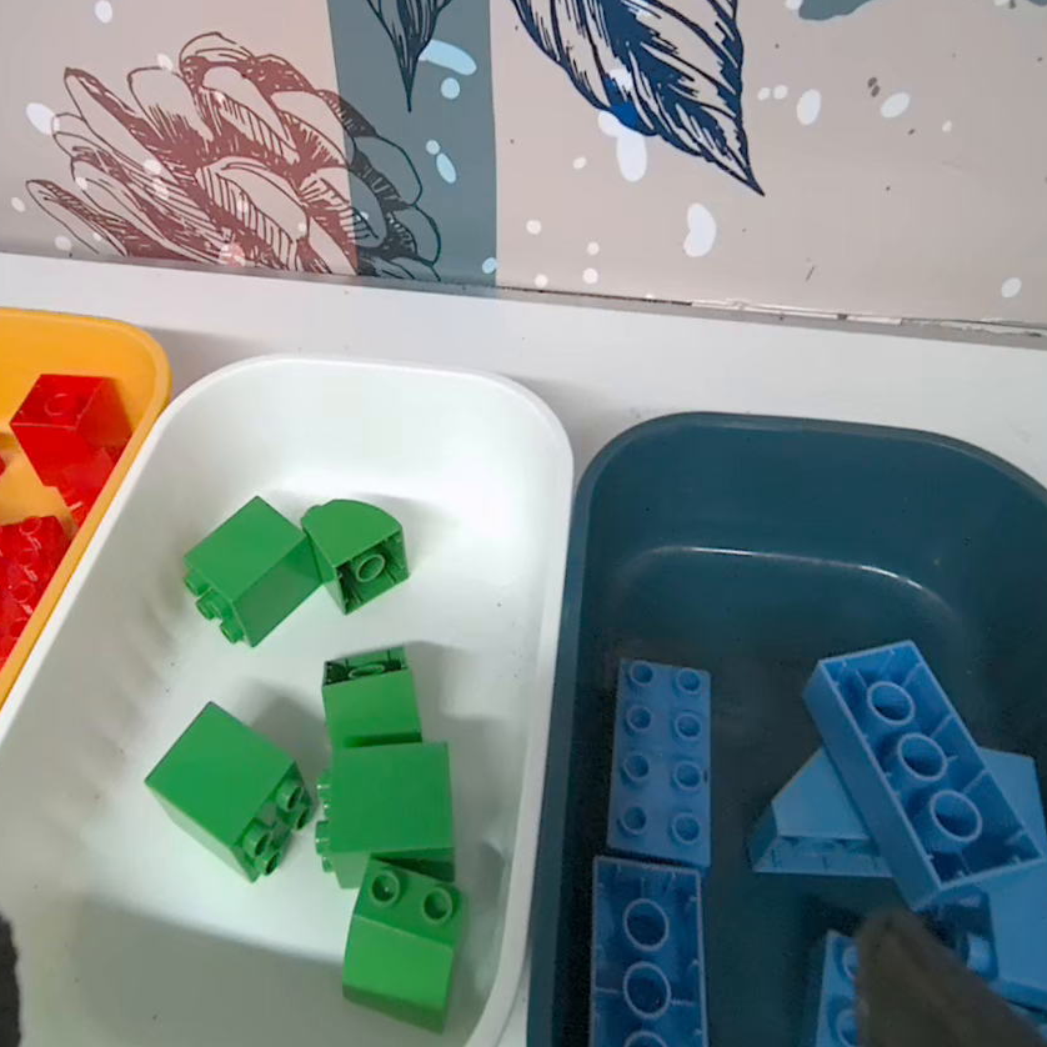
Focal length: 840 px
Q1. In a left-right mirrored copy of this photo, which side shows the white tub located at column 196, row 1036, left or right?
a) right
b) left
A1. a) right

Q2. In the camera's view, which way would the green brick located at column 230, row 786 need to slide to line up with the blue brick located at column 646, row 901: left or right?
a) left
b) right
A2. b) right

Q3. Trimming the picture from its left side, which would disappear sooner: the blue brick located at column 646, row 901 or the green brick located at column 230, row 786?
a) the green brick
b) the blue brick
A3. a) the green brick

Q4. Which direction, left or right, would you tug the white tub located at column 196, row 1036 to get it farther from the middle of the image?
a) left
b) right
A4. a) left

